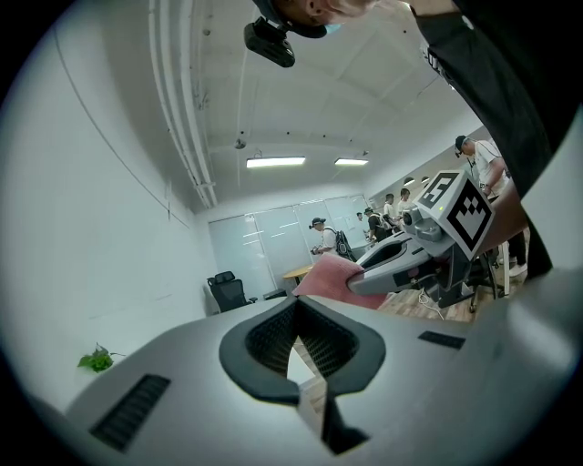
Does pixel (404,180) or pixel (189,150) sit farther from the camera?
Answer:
Pixel (404,180).
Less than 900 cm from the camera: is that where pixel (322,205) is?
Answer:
Yes.
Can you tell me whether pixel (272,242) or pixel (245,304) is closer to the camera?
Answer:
Pixel (245,304).
